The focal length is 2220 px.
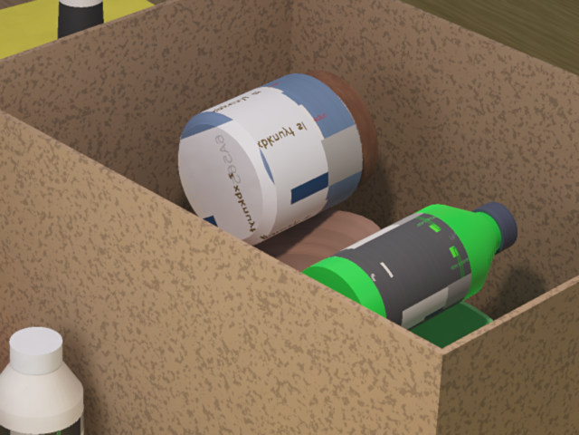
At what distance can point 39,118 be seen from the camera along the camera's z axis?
138.5cm

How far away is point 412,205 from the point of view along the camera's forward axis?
1498 millimetres

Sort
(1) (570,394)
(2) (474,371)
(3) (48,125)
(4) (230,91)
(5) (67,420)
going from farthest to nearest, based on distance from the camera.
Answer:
(4) (230,91)
(3) (48,125)
(5) (67,420)
(1) (570,394)
(2) (474,371)

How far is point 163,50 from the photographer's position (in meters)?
1.44

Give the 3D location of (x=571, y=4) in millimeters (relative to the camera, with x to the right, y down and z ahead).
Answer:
(515, -389, 4060)

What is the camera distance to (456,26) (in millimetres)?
1417

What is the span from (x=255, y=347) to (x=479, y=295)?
33.2cm

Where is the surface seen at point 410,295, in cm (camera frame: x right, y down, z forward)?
(6.8, 4.4, 125.5)

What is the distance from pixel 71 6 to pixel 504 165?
297 millimetres

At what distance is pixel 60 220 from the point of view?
1.27 metres

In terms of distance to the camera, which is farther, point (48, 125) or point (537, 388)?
point (48, 125)

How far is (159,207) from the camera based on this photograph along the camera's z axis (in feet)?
3.94

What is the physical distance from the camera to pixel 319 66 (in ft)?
4.99

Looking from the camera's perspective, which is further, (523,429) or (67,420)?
(67,420)

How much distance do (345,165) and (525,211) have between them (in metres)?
0.13

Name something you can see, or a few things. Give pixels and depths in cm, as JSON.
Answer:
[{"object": "jar", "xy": [278, 154], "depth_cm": 133.6}]

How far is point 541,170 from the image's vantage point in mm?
1402

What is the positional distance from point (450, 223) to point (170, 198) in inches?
10.82
